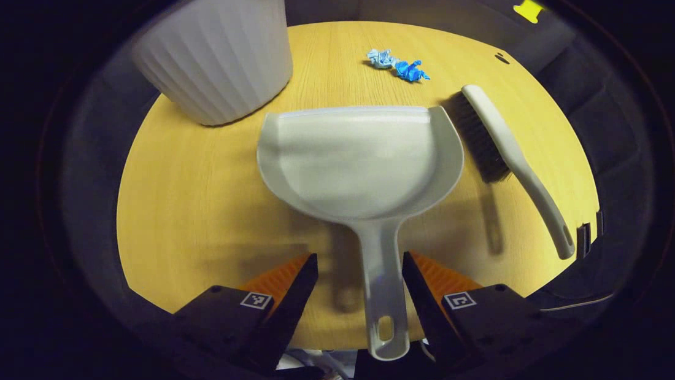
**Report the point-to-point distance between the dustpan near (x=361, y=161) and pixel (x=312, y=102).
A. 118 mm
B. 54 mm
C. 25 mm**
A.

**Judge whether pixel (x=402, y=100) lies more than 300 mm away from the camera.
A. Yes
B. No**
B.

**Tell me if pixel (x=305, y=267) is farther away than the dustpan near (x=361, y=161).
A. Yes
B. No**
B.

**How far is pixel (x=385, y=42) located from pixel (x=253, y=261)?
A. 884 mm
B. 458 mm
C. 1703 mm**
B.

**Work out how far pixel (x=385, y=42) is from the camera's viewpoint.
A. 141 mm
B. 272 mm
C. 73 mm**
B.

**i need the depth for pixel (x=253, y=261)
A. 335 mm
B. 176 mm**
B.

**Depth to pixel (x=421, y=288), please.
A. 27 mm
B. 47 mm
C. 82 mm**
C.

